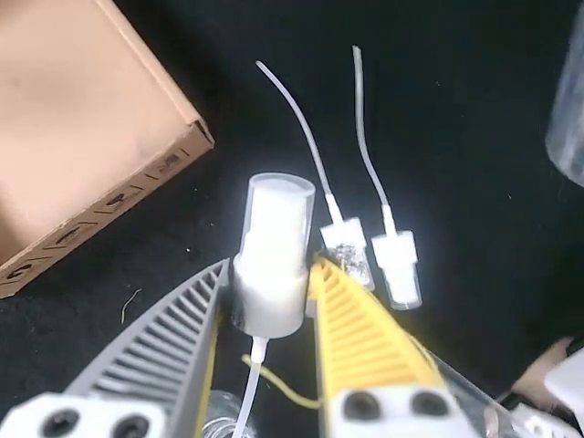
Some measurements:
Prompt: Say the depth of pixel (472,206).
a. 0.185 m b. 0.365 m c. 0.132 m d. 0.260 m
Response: d.

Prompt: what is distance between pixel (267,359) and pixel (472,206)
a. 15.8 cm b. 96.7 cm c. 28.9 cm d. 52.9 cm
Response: a.

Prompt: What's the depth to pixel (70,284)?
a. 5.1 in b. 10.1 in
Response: b.

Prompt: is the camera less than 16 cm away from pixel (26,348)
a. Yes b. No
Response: b.

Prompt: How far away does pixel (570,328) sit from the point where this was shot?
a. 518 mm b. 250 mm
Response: b.

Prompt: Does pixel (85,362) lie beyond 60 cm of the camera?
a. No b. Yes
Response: a.

